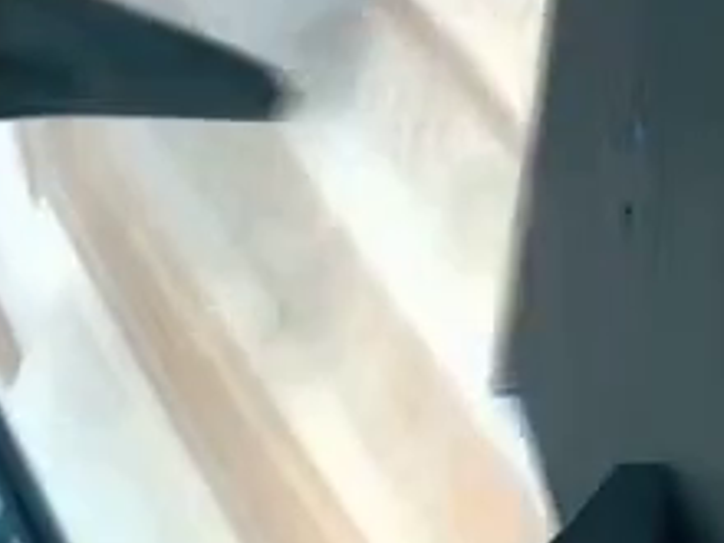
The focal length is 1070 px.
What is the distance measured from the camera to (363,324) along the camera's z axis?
8.80 inches

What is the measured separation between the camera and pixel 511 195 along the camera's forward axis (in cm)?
19.5

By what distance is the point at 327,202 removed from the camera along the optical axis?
0.760 feet

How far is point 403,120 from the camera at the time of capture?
21.5cm

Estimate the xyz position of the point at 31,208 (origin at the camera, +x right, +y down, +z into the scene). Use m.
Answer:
(-0.087, -0.016, 0.318)

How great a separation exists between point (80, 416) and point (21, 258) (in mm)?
50

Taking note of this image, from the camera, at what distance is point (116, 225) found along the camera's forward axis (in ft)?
0.945

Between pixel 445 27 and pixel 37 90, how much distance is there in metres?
0.072

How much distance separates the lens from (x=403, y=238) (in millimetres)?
215

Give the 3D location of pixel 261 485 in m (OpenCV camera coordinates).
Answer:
(-0.021, 0.048, 0.248)

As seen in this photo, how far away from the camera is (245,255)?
0.824 ft

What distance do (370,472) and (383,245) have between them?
0.047m

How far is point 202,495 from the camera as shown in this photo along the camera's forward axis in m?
0.264

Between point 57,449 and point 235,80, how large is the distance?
0.143 meters

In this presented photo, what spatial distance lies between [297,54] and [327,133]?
0.020m

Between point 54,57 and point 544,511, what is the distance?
0.113 metres

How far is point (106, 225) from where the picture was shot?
0.957 feet

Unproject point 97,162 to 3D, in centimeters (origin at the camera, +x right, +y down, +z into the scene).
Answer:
(-6.5, -2.7, 29.5)
